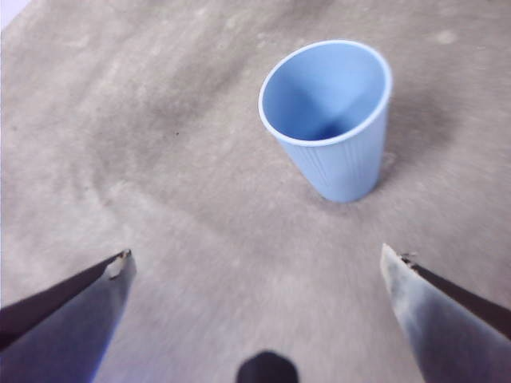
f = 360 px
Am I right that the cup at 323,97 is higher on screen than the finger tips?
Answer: yes
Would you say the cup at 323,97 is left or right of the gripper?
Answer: right
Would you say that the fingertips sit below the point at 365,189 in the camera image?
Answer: yes
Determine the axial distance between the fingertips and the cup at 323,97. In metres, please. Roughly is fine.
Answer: 0.17 metres
